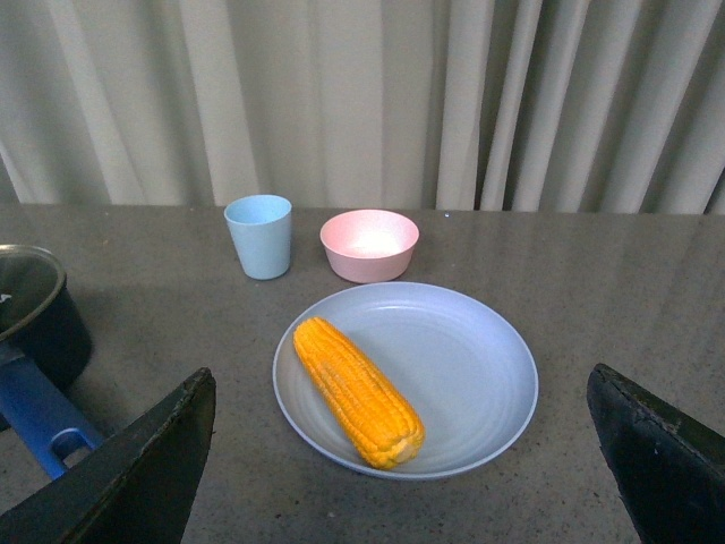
[request] From the tips of the fingers, how far forward along the approach axis is the corn? [m] Just the number.
[reply] 0.154
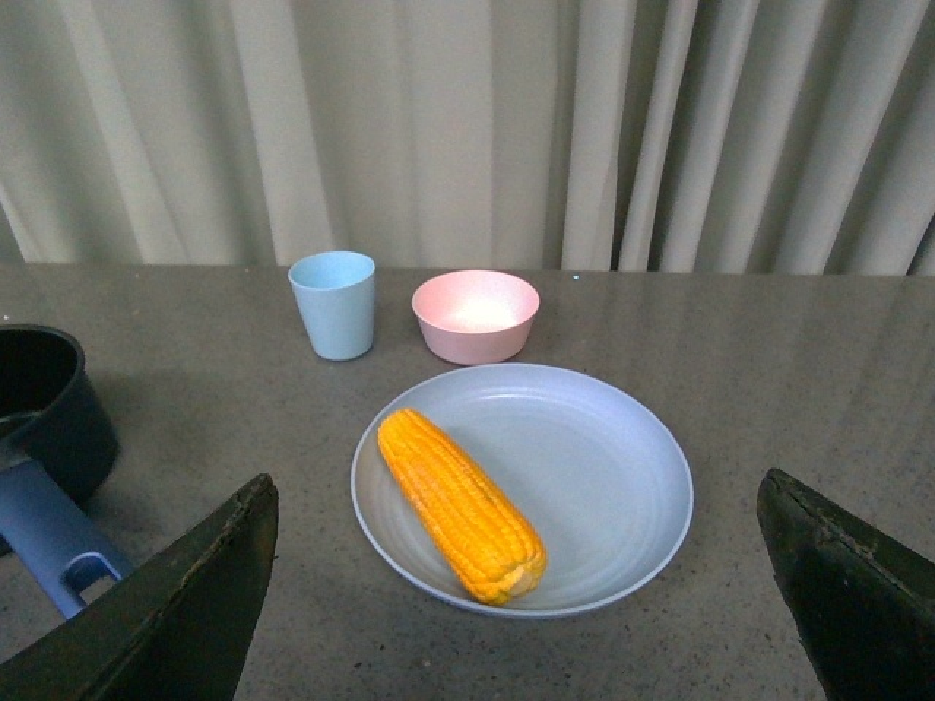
[request] From the tips of the fingers, how far forward along the approach axis is the corn? [m] Just the number.
[reply] 0.153
